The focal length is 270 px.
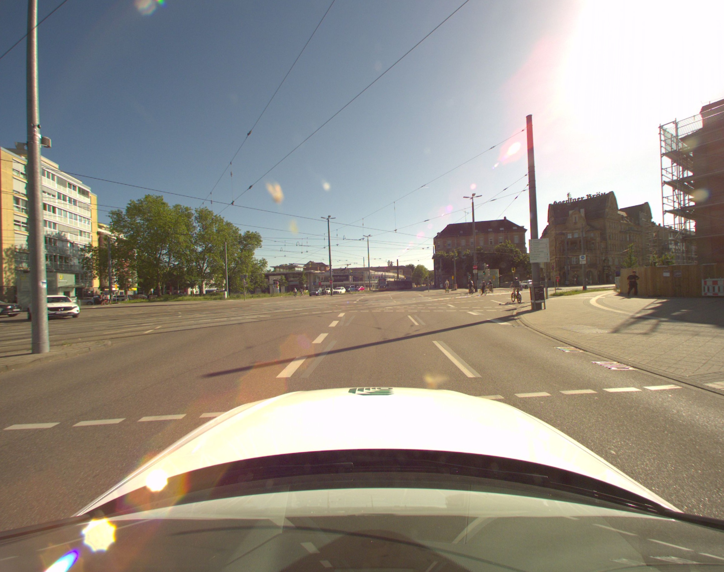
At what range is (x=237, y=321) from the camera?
1283 centimetres

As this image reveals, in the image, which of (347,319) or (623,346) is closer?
(623,346)

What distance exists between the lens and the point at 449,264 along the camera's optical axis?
72.0m

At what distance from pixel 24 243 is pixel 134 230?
13284 mm

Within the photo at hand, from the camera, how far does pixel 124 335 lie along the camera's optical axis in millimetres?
9571

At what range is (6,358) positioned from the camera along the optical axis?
597 cm

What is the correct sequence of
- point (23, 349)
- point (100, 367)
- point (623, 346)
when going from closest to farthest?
point (100, 367)
point (623, 346)
point (23, 349)

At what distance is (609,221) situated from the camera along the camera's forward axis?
7861 cm

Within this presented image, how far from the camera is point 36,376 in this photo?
5.01 meters

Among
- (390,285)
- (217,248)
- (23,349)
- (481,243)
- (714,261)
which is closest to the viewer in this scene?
(23,349)

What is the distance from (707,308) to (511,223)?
76373mm

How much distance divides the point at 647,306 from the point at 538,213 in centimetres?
641

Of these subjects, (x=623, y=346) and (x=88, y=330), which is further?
(x=88, y=330)

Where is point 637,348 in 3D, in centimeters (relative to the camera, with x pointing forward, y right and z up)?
(611, 611, -143)

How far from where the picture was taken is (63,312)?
59.7 ft

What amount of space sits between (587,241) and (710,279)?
6721cm

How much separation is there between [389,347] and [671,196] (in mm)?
25270

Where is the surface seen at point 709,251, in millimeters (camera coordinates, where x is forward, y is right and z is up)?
(18423, 23289, 2210)

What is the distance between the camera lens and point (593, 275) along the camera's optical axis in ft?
240

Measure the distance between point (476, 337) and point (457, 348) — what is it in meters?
1.67

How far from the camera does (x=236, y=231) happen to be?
70489 millimetres

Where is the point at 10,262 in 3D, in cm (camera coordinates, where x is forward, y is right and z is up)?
(3915, -5160, 317)

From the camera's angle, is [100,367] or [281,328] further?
[281,328]
